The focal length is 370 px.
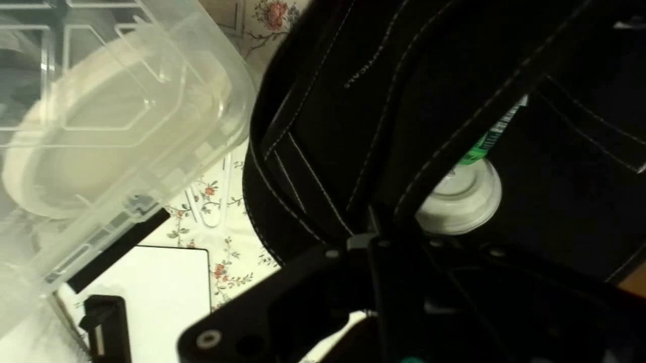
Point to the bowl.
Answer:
(476, 212)

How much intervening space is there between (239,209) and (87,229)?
11.36 inches

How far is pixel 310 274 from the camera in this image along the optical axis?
4.30 inches

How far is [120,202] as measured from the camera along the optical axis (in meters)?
0.274

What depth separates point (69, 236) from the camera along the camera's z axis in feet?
0.936

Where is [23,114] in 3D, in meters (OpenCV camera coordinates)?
(-0.212, -0.049, 0.261)

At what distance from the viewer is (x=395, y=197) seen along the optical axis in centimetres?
16.1

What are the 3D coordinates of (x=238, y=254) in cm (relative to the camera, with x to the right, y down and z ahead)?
(-13.4, 11.1, 57.7)

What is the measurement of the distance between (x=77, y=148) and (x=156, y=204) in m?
0.066

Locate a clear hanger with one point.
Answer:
(211, 219)

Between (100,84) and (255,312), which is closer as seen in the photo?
(255,312)

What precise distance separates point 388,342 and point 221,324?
0.040 m

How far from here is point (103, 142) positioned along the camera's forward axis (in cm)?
26.1

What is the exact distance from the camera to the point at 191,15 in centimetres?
23.5

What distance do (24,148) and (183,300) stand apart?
39.5cm

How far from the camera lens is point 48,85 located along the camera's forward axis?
0.829 ft

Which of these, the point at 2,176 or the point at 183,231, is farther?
the point at 183,231

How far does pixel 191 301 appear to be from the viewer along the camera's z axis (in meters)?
0.598

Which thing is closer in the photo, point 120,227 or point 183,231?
point 120,227

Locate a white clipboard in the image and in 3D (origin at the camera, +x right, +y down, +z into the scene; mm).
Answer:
[161, 282], at (-261, 158, 594)
